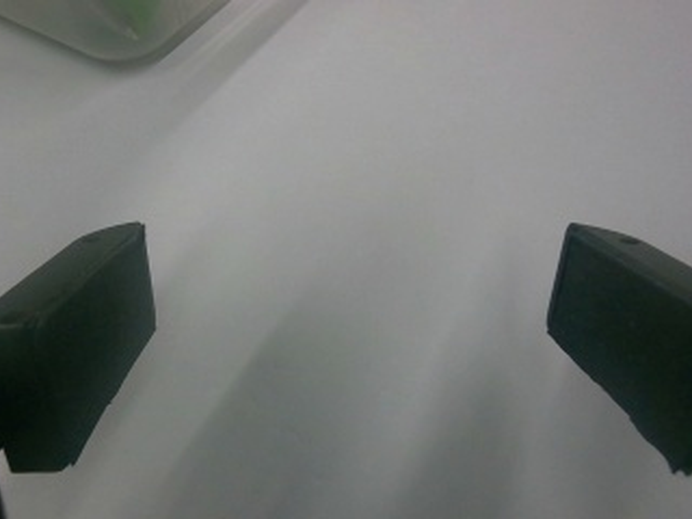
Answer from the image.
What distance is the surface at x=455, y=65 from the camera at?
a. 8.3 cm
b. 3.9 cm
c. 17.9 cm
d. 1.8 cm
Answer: c
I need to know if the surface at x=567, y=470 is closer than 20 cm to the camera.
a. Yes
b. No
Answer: a
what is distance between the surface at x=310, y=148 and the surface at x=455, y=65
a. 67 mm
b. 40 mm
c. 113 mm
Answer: a
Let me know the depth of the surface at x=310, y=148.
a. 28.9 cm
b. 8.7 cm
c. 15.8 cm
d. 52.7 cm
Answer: c
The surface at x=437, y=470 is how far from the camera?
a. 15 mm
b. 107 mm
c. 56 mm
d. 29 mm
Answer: b
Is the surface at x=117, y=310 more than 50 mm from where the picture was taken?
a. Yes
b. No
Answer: a
